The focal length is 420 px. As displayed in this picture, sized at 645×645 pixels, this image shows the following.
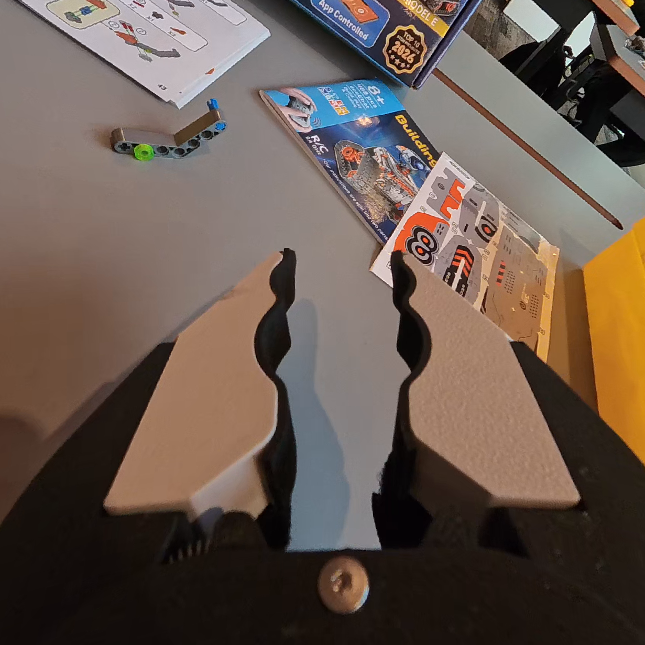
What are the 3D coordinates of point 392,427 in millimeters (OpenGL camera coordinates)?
(33, -47, -195)

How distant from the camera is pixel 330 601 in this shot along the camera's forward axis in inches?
2.10

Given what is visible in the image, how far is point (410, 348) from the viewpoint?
0.106 metres

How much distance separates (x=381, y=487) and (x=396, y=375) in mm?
52

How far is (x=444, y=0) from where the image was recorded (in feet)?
0.886

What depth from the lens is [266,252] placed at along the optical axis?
0.674 feet

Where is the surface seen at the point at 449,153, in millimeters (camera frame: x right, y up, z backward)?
(107, 140, -333)

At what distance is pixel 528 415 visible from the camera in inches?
2.96

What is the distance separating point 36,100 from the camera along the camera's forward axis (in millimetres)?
184

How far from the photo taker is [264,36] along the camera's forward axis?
0.284m

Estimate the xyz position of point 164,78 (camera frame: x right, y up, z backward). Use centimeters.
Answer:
(-8.2, 13.0, -22.1)

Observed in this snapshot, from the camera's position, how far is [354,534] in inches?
6.54

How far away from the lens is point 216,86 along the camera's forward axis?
240 mm
